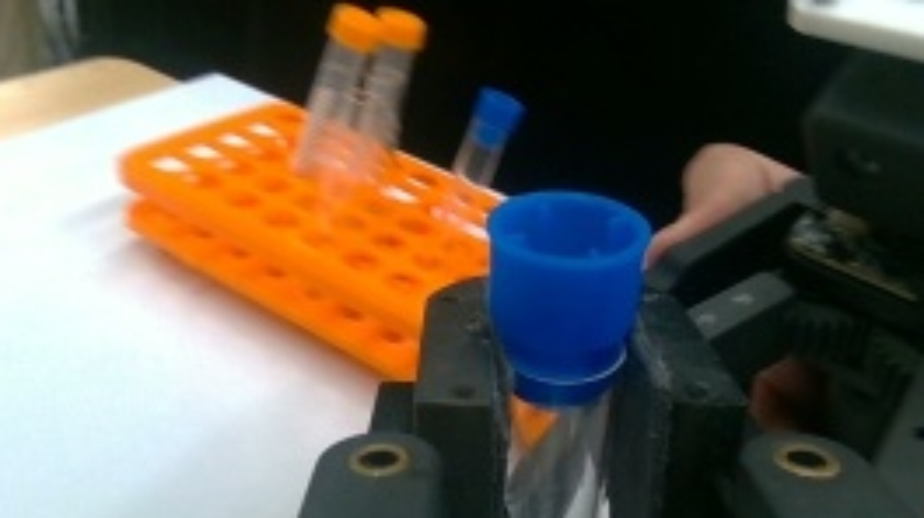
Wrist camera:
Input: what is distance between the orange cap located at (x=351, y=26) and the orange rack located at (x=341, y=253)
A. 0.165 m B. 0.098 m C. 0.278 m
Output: B. 0.098 m
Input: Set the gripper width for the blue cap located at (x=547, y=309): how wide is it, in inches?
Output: 0.6 in
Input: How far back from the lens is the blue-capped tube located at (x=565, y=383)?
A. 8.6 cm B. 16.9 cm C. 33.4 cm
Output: A. 8.6 cm
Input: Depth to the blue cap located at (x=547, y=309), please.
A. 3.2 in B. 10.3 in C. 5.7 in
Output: A. 3.2 in
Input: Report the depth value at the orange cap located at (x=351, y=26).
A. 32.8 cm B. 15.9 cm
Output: A. 32.8 cm
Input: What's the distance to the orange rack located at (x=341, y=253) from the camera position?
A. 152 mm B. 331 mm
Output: B. 331 mm
